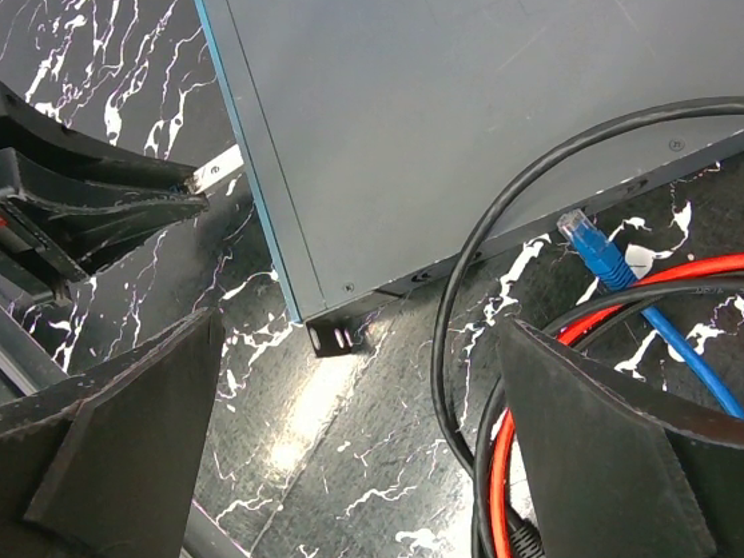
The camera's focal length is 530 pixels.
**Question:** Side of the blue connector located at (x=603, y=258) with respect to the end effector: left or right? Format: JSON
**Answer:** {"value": "right"}

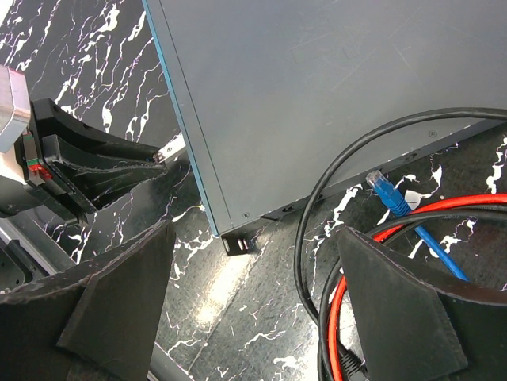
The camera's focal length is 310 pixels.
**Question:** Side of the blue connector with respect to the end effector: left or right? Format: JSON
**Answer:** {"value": "right"}

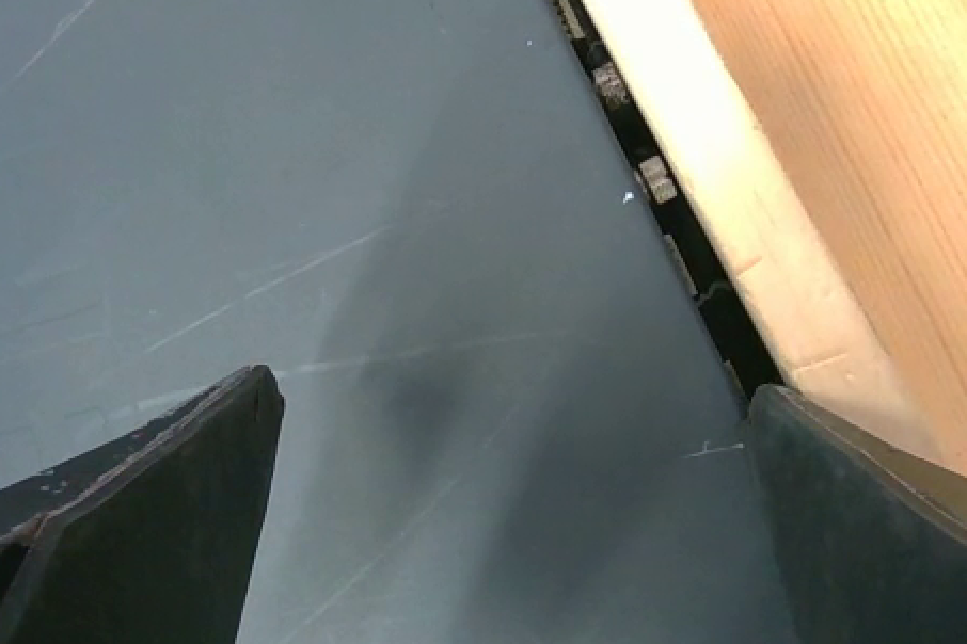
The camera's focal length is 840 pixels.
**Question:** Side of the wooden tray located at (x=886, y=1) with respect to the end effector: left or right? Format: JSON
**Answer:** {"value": "right"}

